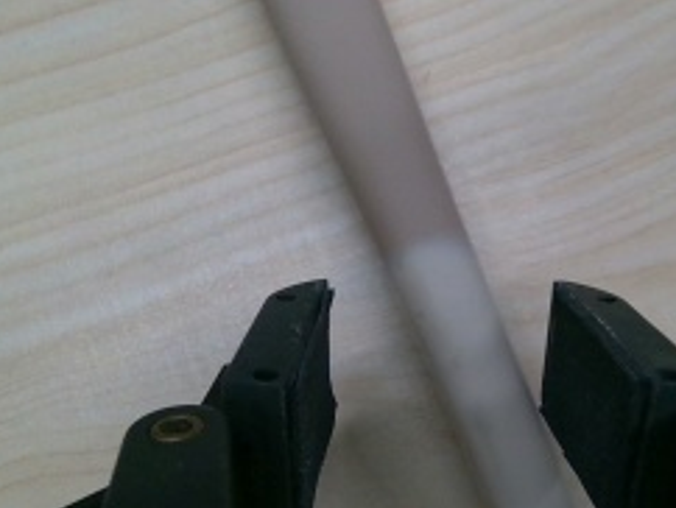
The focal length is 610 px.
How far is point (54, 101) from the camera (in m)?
0.14
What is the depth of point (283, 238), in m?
0.13
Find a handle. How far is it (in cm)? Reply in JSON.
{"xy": [367, 124], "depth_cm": 11.9}
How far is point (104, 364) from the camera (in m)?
0.12
